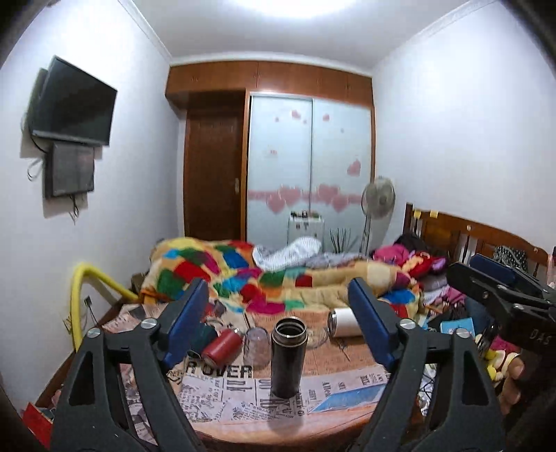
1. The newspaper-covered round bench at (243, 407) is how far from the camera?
approximately 0.320 metres
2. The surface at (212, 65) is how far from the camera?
approximately 1.962 metres
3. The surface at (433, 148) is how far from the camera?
approximately 1.348 metres
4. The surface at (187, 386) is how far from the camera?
approximately 0.352 metres
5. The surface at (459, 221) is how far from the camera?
approximately 1.086 metres
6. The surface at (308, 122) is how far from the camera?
approximately 2.255 metres
